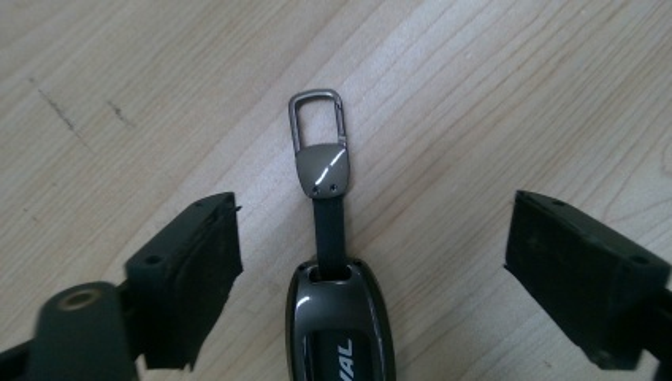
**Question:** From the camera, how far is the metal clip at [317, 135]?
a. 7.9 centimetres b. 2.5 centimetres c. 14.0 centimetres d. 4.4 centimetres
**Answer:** c. 14.0 centimetres

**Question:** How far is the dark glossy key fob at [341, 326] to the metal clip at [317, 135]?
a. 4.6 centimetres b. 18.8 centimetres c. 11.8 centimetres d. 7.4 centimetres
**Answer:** d. 7.4 centimetres

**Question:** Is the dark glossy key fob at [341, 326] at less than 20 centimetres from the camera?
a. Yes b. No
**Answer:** a. Yes

